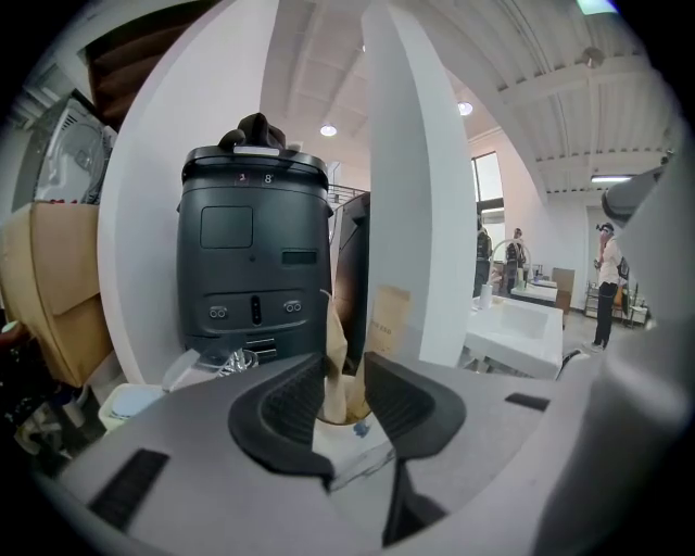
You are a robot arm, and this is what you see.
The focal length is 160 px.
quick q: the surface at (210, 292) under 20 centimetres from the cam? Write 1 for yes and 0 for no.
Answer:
0
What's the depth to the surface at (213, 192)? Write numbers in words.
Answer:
thirty-seven centimetres
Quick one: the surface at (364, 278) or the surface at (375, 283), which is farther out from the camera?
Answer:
the surface at (364, 278)
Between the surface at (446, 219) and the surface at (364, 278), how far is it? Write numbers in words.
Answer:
forty-nine centimetres
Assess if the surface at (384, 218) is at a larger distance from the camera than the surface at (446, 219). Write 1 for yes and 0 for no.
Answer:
1
